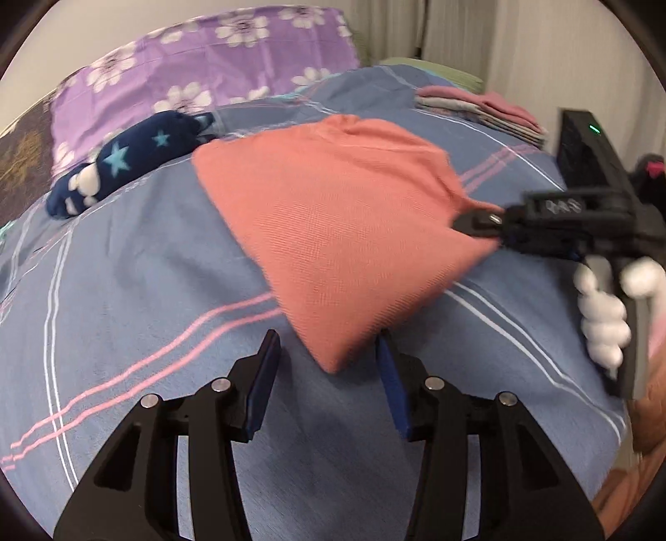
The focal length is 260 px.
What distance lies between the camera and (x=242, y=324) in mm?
139

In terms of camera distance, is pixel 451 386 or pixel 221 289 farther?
pixel 221 289

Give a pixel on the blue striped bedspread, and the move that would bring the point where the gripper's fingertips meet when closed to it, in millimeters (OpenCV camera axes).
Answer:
(125, 291), offset (-162, -19, 24)

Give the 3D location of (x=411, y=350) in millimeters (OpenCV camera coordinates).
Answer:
(44, 43, 131)

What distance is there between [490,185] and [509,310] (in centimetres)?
17.3

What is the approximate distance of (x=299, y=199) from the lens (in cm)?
16.0

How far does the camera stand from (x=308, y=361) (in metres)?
0.128

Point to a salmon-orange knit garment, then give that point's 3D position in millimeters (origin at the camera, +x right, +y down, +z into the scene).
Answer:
(341, 217), at (6, -32, 147)

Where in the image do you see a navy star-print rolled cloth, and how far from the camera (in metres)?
(125,166), 0.282 metres

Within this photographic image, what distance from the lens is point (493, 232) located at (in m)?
0.161

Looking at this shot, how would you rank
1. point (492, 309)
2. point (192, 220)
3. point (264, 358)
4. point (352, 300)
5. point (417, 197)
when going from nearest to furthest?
1. point (264, 358)
2. point (352, 300)
3. point (492, 309)
4. point (417, 197)
5. point (192, 220)

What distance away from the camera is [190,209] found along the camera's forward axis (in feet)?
0.706

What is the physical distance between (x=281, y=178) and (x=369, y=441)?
0.177 m

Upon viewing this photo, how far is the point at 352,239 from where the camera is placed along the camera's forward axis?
0.137 meters

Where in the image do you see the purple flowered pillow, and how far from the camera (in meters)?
[207,74], 0.698 meters

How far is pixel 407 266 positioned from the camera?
0.427 feet

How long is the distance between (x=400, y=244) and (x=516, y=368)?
0.349ft

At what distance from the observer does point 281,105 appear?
26.15 inches

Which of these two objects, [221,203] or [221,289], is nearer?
[221,289]

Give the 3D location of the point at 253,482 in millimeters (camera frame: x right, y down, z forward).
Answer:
(-36, 98, 86)

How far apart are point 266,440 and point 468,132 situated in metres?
0.450
